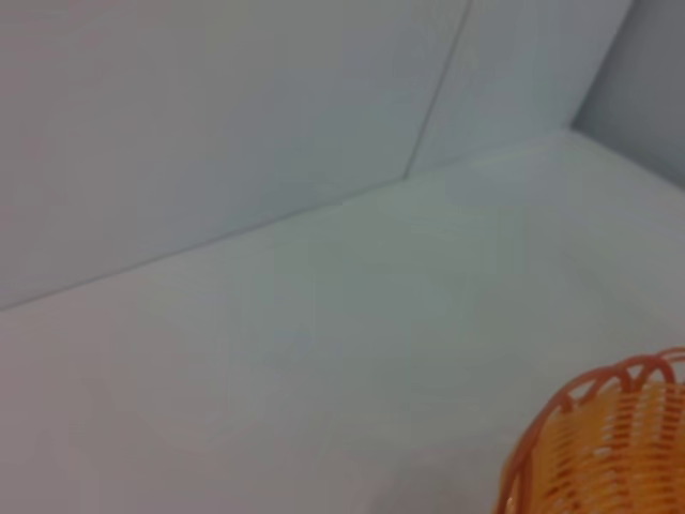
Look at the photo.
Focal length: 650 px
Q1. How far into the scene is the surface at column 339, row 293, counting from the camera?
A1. 43.7 cm

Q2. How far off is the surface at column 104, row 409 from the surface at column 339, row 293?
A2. 17.2 cm

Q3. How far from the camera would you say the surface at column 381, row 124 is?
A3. 50.5 cm

